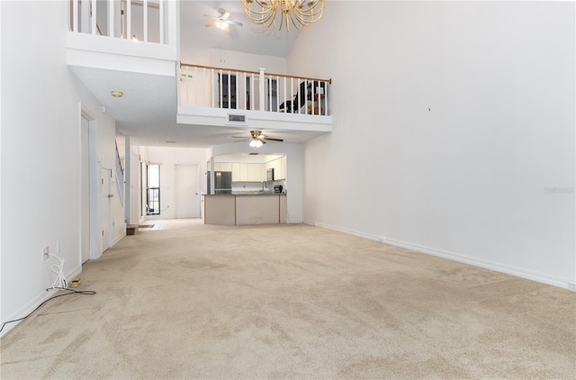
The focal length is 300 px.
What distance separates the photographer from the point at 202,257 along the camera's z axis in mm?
4125

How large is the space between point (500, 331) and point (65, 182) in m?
3.82

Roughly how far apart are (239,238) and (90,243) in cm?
245

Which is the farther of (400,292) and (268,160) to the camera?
(268,160)

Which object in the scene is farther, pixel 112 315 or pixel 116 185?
pixel 116 185

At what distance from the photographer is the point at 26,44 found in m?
2.27

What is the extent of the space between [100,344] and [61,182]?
6.12 ft

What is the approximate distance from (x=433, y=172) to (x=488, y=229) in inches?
38.9

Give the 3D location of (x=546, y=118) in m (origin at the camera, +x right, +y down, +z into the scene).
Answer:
(2.36, -0.65, 2.78)

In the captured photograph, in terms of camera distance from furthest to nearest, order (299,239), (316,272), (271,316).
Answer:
(299,239), (316,272), (271,316)

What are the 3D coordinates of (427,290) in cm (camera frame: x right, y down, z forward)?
(122, 87, 264)

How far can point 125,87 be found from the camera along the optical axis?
3.83 m

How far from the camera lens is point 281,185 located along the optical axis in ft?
32.2

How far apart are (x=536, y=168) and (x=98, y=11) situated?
7.17 metres

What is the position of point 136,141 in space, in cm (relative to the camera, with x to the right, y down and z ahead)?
(-385, -122, 773)

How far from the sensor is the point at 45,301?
246cm

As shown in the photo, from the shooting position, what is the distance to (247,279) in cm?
303

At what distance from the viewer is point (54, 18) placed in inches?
110

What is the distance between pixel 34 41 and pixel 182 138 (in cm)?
504

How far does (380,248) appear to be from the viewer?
14.9ft

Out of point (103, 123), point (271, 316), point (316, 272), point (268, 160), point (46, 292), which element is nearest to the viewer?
point (271, 316)

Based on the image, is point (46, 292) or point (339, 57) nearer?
point (46, 292)

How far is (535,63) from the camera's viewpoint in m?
2.86
